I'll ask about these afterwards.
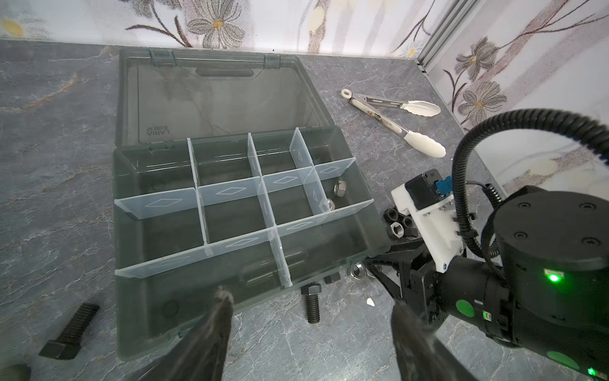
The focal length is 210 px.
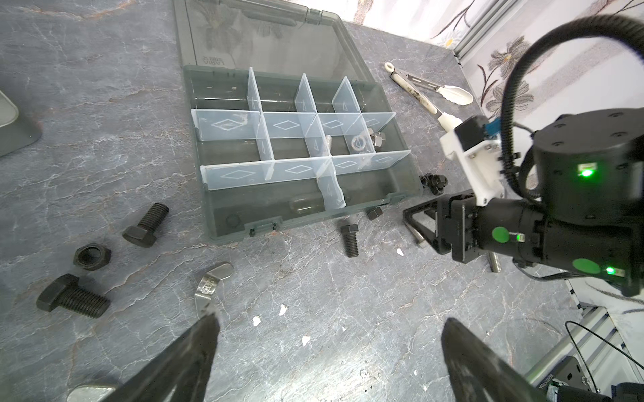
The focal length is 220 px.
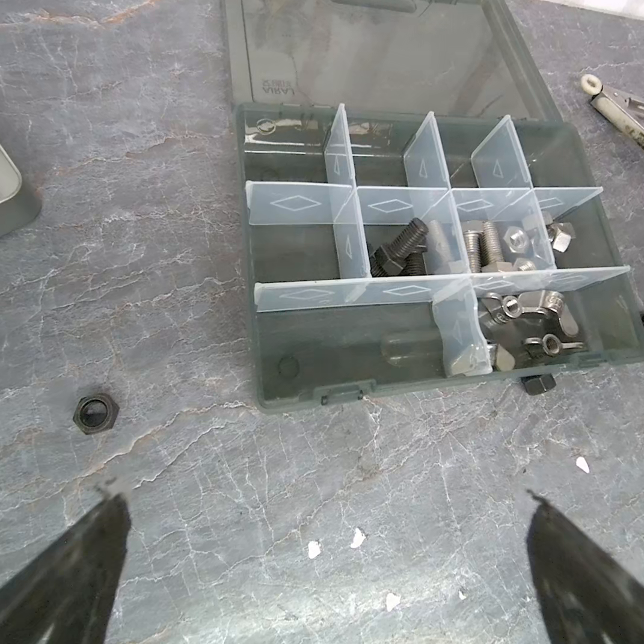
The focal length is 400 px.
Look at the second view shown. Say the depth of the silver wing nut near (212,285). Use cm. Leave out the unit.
22.6
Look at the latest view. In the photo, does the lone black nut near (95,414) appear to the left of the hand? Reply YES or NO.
YES
